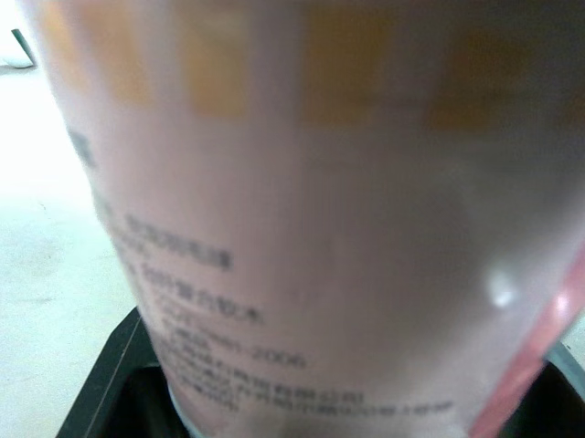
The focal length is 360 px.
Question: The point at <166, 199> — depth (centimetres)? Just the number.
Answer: 6.1

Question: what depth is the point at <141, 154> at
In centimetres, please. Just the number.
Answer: 6.1

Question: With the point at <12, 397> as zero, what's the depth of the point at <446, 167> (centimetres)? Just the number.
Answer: -5.7

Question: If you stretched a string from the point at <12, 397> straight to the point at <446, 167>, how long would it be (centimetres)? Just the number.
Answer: 13.3

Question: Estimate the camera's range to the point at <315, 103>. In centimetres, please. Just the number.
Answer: 4.6

